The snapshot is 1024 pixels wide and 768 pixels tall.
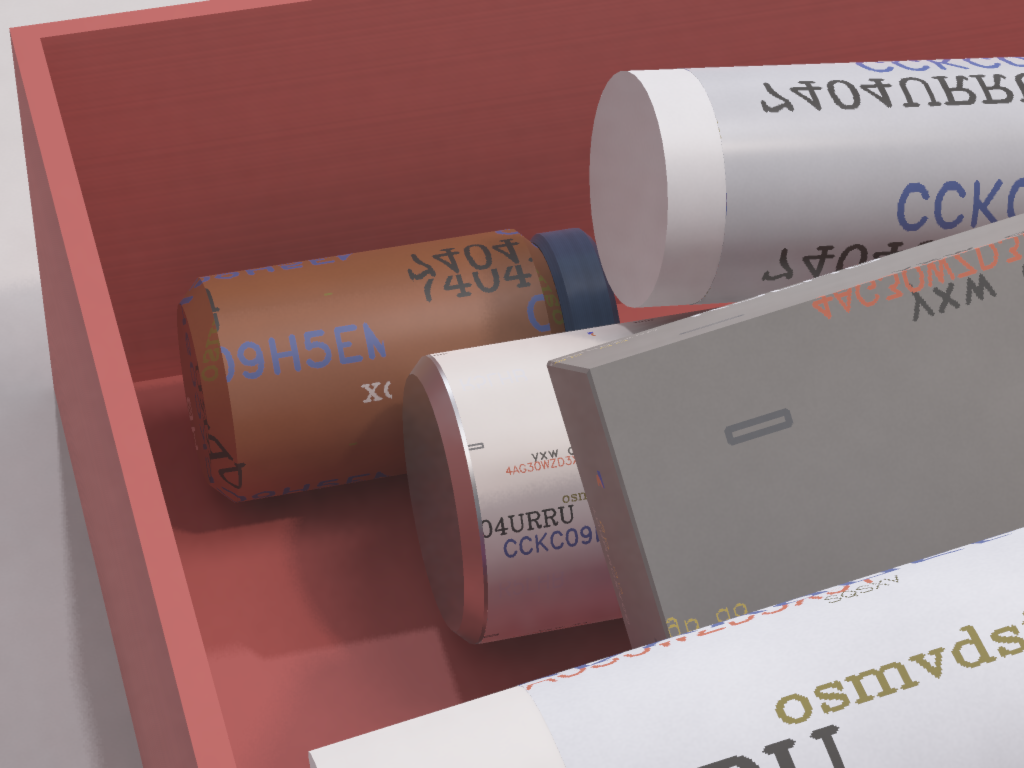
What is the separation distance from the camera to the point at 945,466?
2.072 ft

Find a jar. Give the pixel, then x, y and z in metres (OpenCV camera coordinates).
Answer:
(353, 345), at (-0.041, -0.010, 0.796)

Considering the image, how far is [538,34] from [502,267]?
7.0cm

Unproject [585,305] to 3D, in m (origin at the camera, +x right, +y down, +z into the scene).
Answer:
(0.020, -0.021, 0.811)

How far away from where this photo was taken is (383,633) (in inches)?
31.00

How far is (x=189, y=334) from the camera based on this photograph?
31.61 inches

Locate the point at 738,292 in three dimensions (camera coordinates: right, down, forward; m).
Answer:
(0.056, -0.023, 0.759)

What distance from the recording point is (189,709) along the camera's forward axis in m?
0.60

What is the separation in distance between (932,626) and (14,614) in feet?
1.09

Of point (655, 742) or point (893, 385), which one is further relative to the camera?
point (893, 385)

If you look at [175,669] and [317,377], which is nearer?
[175,669]

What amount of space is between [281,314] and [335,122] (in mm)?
67

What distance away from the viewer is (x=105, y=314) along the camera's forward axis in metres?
0.70

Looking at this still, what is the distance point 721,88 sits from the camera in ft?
2.46

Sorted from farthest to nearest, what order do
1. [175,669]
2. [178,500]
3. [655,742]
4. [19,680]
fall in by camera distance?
[178,500], [19,680], [175,669], [655,742]

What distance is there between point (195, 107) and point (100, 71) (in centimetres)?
2.9

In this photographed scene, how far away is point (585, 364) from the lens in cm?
63.9

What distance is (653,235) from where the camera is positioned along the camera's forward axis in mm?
746
